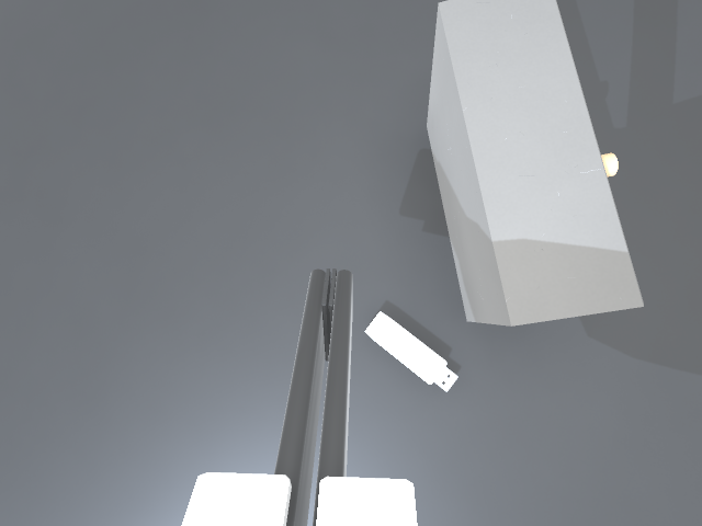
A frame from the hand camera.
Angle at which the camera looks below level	78°
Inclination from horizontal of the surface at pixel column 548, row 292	0°
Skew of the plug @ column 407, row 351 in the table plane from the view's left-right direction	38°
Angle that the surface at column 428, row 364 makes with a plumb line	90°
